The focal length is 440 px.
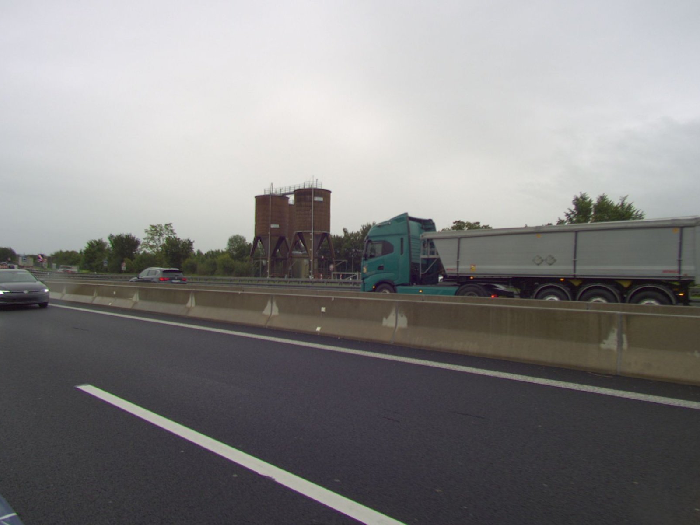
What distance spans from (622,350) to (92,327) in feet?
36.1

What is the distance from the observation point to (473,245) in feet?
55.1

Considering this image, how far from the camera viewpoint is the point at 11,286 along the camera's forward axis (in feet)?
52.1

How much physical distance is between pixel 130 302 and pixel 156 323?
13.4ft

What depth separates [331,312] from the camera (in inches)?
363

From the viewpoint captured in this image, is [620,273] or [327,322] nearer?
[327,322]

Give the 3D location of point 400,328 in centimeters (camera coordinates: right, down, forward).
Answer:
(92, 119, 818)

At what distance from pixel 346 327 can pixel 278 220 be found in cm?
7095

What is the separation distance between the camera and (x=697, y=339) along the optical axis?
5688 mm

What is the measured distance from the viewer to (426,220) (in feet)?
59.0

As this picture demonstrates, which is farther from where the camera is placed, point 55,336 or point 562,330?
point 55,336

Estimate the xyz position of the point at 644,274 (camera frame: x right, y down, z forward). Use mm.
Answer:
(8571, 325, 13422)

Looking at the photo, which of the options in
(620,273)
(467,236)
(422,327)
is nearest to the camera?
(422,327)

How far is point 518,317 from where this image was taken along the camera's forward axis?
275 inches

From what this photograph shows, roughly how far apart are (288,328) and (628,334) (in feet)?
20.5

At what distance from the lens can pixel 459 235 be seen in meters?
18.6

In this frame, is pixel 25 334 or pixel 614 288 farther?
pixel 614 288

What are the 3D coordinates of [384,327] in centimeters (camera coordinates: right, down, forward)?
(64, 120, 844)

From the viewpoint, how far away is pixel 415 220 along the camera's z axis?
18333mm

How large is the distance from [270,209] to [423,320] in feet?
236

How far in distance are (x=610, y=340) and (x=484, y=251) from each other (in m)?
12.7

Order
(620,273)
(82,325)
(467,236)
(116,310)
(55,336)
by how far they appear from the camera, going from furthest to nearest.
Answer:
(467,236)
(116,310)
(620,273)
(82,325)
(55,336)

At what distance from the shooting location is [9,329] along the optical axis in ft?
33.5
